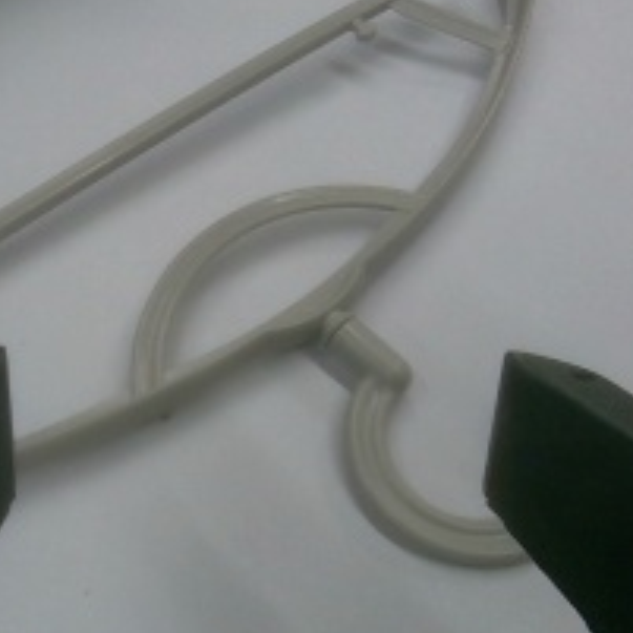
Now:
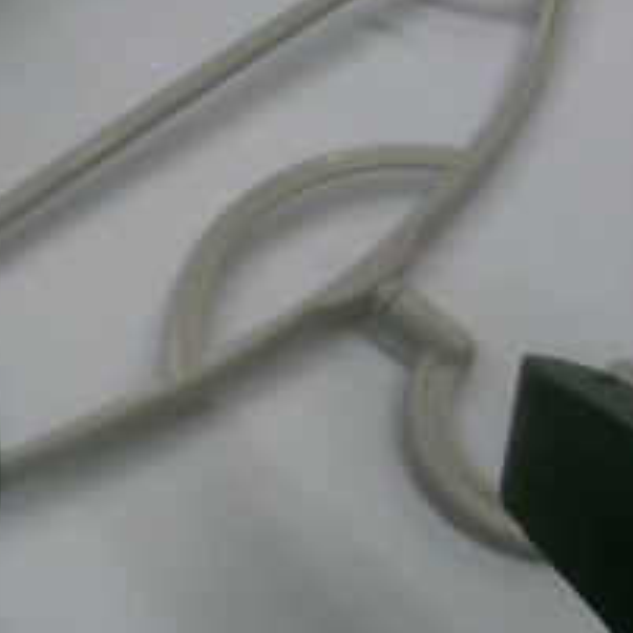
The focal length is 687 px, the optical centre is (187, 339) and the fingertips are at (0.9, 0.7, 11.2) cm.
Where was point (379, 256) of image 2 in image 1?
[330, 288]
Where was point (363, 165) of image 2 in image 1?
[321, 203]
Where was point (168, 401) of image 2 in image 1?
[134, 412]
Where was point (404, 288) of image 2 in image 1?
[350, 317]
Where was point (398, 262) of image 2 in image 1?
[346, 294]
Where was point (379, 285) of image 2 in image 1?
[328, 313]
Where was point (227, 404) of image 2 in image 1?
[187, 417]
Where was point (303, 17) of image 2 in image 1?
[277, 60]
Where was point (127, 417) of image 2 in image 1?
[96, 425]
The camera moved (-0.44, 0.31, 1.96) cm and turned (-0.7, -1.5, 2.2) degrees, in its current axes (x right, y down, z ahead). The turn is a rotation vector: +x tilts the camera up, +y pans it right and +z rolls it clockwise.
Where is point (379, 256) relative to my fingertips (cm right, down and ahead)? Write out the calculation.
Match in image 1: (330, 288)
Lens distortion: small
With the camera's turn undone = (330, 288) rotated by (0.7, 1.5, -2.2) degrees = (347, 273)
Shift in x = 347 - 379 = -32 px
Pixels from centre = 347 - 187 = 160 px
Depth = (focal length * move right - pixels from centre * move ahead) / shift = (687 * (-0.44) - 160 * 1.96) / (-32) = (-302.28 - 313.6) / (-32) = -615.88 / (-32) = 19.2 cm
Right of the camera = (x - centre x) * depth / focal length = (379 - 187) * 19.2 / 687 = 5.4 cm
Down from the camera = (y - centre y) * depth / focal length = (256 - 339) * 19.2 / 687 = -2.3 cm
From the fingertips = (right, down, depth) - fingertips = (5.4, -2.3, 19.2) - (0.9, 0.7, 11.2) = (4.5, -3.0, 8.0) cm
Between the fingers? no
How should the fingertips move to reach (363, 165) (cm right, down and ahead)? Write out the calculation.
Match in image 1: (321, 203)
Lens distortion: small
With the camera's turn undone = (321, 203) rotated by (0.7, 1.5, -2.2) degrees = (335, 188)
Shift in x = 335 - 363 = -28 px
Pixels from centre = 335 - 187 = 148 px
Depth = (focal length * move right - pixels from centre * move ahead) / shift = (687 * (-0.44) - 148 * 1.96) / (-28) = (-302.28 - 290.08) / (-28) = -592.36 / (-28) = 21.2 cm
Right of the camera = (x - centre x) * depth / focal length = (363 - 187) * 21.2 / 687 = 5.4 cm
Down from the camera = (y - centre y) * depth / focal length = (165 - 339) * 21.2 / 687 = -5.4 cm
From the fingertips = (right, down, depth) - fingertips = (5.4, -5.4, 21.2) - (0.9, 0.7, 11.2) = (4.5, -6.1, 10.0) cm
Between the fingers? no
